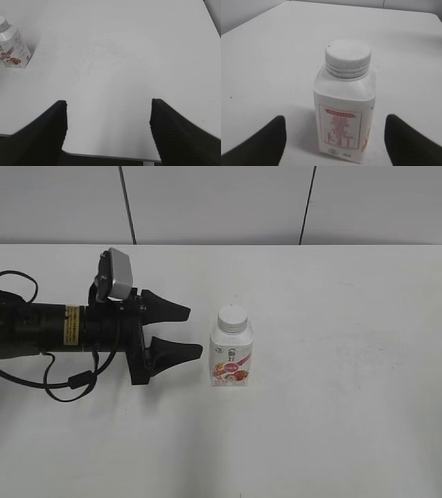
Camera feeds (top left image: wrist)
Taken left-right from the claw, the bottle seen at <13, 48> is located 22 centimeters left.
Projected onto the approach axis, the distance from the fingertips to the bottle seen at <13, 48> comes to 29 centimeters.
